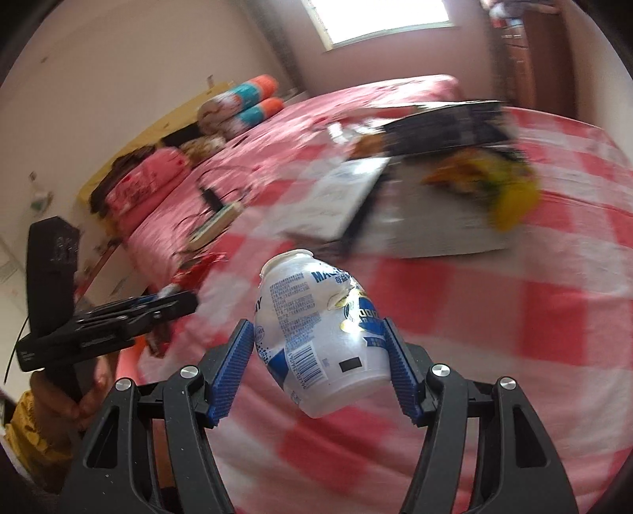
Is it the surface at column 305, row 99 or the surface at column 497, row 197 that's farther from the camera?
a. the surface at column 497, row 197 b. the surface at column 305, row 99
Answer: b. the surface at column 305, row 99
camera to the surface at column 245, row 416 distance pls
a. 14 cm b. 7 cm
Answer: a. 14 cm
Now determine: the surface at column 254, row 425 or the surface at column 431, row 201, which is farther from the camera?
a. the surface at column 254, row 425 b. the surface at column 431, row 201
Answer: b. the surface at column 431, row 201
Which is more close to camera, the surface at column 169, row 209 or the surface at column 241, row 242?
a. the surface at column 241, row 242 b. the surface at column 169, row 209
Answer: a. the surface at column 241, row 242
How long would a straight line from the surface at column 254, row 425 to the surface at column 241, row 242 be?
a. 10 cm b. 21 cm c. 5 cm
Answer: b. 21 cm
